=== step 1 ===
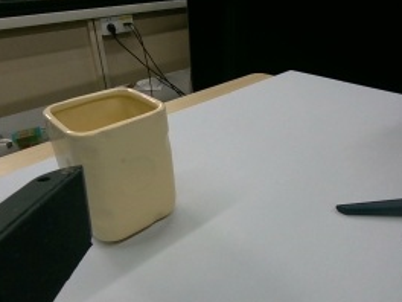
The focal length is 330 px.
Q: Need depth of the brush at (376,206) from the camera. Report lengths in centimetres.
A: Approximately 29.7 centimeters.
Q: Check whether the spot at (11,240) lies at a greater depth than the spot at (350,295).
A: No.
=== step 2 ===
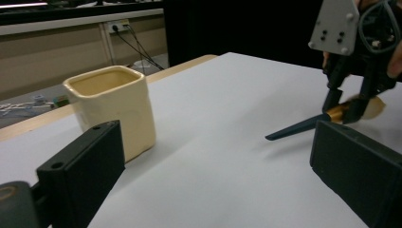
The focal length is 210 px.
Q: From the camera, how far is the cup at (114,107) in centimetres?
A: Approximately 22.8 centimeters.
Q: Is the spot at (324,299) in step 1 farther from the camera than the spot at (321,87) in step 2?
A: No.
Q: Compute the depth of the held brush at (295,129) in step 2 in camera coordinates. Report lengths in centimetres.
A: Approximately 28.3 centimeters.
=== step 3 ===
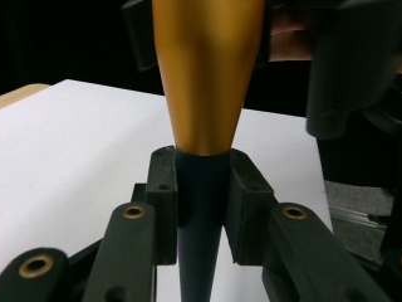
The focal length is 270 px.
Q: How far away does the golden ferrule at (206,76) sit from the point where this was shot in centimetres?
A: Approximately 6.5 centimeters.
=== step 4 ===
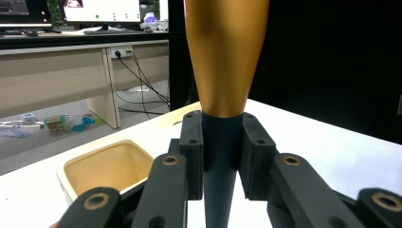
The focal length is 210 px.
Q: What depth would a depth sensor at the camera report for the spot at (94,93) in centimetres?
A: Approximately 155.5 centimeters.
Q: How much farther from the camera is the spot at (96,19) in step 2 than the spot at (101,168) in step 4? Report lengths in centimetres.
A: 115.8 centimeters.
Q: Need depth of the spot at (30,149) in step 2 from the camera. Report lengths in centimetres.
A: Approximately 30.9 centimeters.
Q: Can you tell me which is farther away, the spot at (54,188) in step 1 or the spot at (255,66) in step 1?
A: The spot at (255,66) in step 1.
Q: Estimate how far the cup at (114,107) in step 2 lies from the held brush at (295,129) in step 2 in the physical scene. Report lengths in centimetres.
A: Approximately 23.5 centimeters.
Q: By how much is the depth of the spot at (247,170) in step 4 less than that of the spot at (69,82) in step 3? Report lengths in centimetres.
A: 47.6 centimeters.
